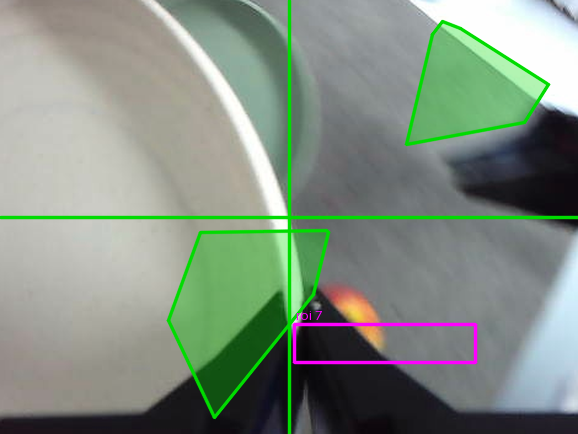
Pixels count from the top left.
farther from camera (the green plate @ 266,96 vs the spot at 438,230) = the spot at 438,230
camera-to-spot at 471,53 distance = 0.90 m
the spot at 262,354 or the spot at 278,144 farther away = the spot at 278,144
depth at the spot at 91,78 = 0.16 m
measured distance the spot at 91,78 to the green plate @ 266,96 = 0.31 m
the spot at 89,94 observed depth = 0.17 m
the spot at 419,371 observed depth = 0.53 m
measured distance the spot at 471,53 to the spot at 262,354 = 0.91 m
